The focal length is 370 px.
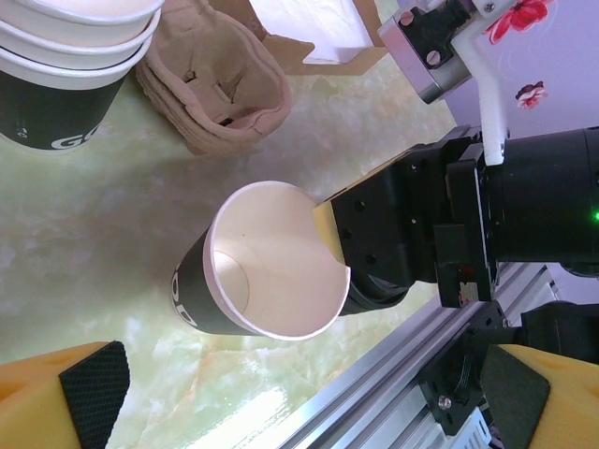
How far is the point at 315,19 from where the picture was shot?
0.436 meters

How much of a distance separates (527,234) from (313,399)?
0.226m

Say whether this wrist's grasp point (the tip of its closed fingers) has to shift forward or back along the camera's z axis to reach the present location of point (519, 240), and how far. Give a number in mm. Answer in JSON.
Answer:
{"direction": "forward", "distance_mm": 55}

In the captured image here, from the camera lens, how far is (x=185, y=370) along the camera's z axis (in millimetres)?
254

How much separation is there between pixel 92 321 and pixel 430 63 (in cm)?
23.9

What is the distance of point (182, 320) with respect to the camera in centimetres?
26.3

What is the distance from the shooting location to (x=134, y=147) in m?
0.282

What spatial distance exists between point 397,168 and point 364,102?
13.66 inches

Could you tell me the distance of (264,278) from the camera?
0.926 ft

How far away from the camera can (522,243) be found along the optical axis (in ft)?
0.494

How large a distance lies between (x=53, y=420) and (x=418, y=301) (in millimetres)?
399

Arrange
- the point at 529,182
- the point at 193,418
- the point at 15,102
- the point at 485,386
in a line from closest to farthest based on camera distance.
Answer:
the point at 485,386, the point at 529,182, the point at 15,102, the point at 193,418

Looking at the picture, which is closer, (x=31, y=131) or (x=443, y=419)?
(x=31, y=131)

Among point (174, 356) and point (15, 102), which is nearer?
point (15, 102)

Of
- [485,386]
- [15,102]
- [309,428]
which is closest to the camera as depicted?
[485,386]

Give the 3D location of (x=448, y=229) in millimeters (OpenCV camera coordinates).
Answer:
(58, 2, 143)

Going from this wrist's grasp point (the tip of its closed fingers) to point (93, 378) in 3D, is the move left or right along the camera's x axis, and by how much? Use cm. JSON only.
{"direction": "left", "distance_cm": 4.6}

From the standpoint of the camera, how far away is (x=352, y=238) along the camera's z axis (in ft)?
0.611

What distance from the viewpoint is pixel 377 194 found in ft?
0.552

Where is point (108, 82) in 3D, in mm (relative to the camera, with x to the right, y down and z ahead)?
(-98, -72, 186)

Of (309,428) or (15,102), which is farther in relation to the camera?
(309,428)

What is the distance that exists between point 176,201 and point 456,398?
348 millimetres

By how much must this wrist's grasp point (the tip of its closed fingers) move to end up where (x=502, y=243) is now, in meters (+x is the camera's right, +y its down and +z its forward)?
(0.085, -0.022, 0.060)

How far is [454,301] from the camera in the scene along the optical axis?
15.8 cm

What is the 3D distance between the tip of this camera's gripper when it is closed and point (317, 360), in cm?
24.0

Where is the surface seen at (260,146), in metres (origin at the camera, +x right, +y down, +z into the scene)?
(-0.038, -0.075, 0.355)

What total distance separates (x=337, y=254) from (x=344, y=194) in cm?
3.6
